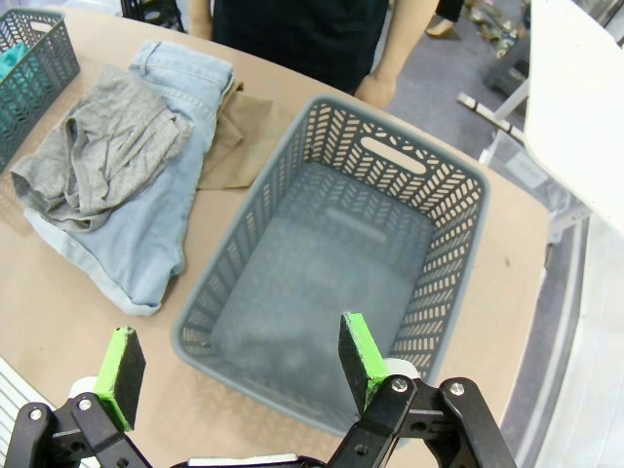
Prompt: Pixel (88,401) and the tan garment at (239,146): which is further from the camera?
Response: The tan garment at (239,146).

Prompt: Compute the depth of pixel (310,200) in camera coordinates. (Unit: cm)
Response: Around 41.8cm.

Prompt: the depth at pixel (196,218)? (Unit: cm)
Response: Around 42.4cm.

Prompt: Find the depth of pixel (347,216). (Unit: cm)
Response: Around 41.9cm.

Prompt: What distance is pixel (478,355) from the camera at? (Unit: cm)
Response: Around 38.2cm.

